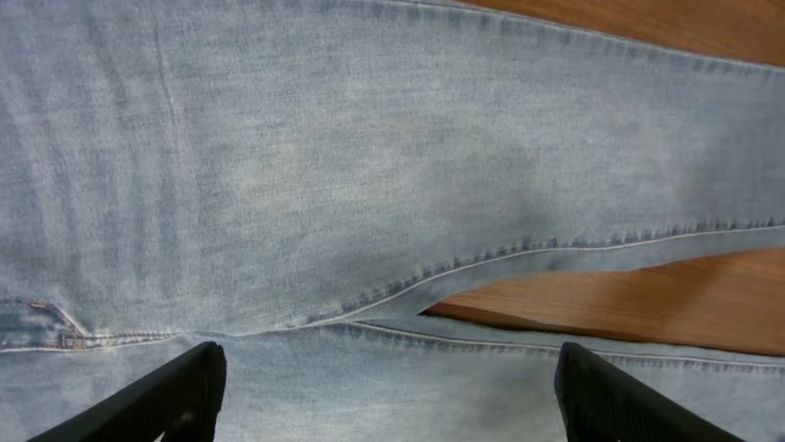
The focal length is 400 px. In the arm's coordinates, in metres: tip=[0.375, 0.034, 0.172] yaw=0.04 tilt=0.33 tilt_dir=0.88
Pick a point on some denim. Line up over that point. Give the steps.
Denim: pixel (292, 165)
Spot straight below the gripper: (332, 214)
Gap right in the image ≈ -0.026 m
Gap up in the image ≈ 0.034 m
Image right, in the arm's axes = (cos(yaw), sin(yaw)) = (cos(0.04), sin(0.04)) = (0.999, 0.040)
Image up, in the arm's axes = (-sin(yaw), cos(yaw)) = (-0.040, 0.999)
Move = gap right × image right + gap up × image up = -0.026 × (0.999, 0.040) + 0.034 × (-0.040, 0.999) = (-0.027, 0.033) m
New position = tip + move = (0.375, 0.034) + (-0.027, 0.033) = (0.348, 0.067) m
Distance to move = √((-0.027)² + 0.033²) = 0.043 m
Lined up before the move (within 0.02 m)? 0.043 ≥ 0.02, so no
